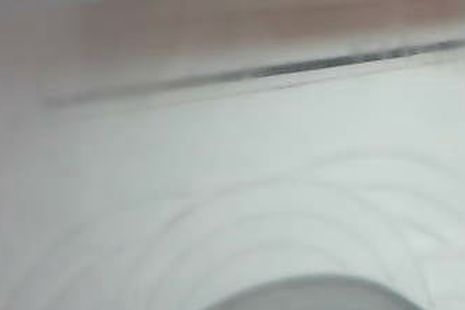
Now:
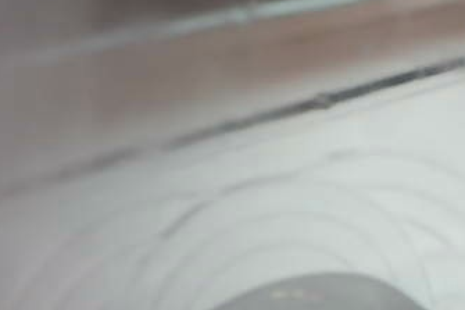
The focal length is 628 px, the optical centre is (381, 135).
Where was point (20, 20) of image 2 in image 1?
out of view
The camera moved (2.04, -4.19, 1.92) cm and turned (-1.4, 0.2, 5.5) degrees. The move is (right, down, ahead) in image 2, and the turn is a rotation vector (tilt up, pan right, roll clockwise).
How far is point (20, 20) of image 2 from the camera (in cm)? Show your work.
In image 1: out of view, so can't triangulate
Estimated depth ≈ 41.8 cm
